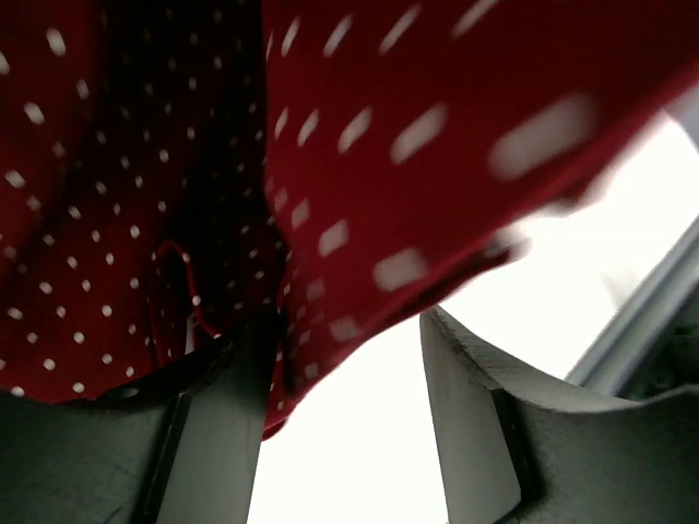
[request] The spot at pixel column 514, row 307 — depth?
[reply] The camera sees the spot at pixel column 514, row 307 at a depth of 31.7 cm.
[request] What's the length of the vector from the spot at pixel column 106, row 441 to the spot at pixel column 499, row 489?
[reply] In the real scene, the spot at pixel column 106, row 441 and the spot at pixel column 499, row 489 are separated by 6.2 cm, point to point.
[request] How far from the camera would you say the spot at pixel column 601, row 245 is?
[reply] The distance from the camera to the spot at pixel column 601, row 245 is 37.8 cm.
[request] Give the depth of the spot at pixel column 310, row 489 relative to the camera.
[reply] The estimated depth of the spot at pixel column 310, row 489 from the camera is 22.5 cm.
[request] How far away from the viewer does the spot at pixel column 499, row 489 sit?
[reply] The camera is separated from the spot at pixel column 499, row 489 by 7.2 cm.
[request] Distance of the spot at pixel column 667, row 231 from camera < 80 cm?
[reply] Yep
